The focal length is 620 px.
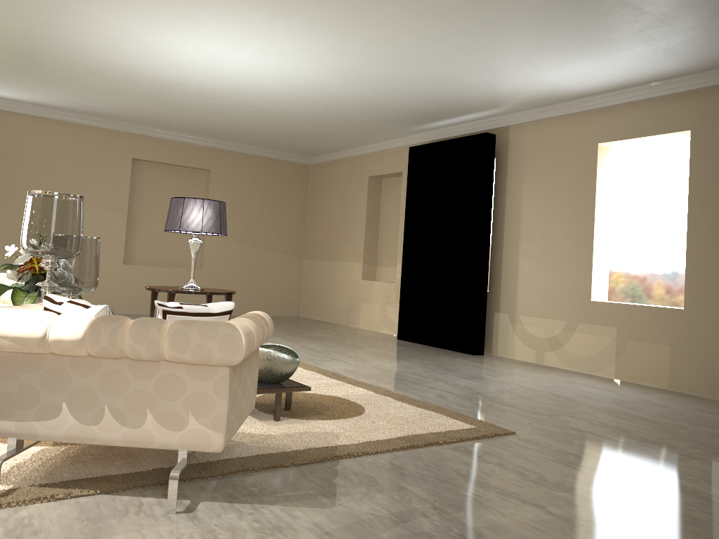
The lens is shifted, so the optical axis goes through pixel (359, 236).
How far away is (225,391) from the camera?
6.21 feet

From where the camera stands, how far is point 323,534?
1.73 m

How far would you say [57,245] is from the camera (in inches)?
107

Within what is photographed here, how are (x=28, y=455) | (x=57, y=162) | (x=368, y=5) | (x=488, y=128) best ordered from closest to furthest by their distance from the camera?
(x=28, y=455)
(x=368, y=5)
(x=488, y=128)
(x=57, y=162)

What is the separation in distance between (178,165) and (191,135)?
43cm

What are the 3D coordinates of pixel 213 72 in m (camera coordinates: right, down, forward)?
(-1.28, -1.43, 5.42)

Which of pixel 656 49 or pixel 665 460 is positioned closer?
pixel 665 460

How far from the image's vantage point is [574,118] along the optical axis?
5.50 meters

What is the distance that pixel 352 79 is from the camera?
535cm

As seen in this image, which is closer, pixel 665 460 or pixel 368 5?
pixel 665 460

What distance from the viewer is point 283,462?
7.51 feet

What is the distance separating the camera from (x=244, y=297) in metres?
8.63

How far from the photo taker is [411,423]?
9.90 feet

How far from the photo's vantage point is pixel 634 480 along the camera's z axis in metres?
2.40

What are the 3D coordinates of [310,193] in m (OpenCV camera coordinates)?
(-0.72, -0.63, 9.19)

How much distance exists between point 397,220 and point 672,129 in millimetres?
3667

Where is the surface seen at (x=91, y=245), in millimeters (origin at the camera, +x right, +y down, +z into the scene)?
(-1306, 44, 3031)

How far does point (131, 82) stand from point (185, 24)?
182cm

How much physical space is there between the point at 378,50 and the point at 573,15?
1415 millimetres

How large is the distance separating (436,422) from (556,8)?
8.16 feet

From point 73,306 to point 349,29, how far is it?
2884 millimetres

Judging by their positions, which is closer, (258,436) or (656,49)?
(258,436)

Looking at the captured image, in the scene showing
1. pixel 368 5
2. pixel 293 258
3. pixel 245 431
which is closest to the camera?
pixel 245 431
